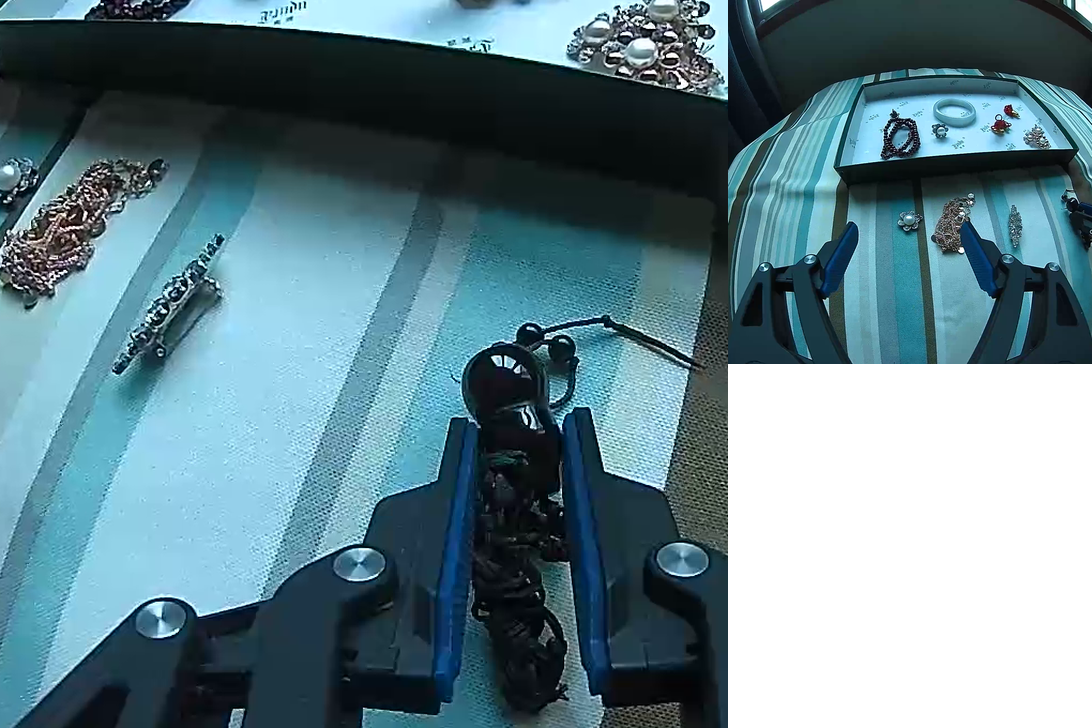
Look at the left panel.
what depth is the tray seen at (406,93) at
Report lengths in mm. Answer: around 161 mm
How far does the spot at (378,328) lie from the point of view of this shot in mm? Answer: around 156 mm
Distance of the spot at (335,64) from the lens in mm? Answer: around 162 mm
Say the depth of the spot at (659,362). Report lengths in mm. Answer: around 134 mm
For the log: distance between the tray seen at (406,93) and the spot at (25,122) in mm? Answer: around 174 mm
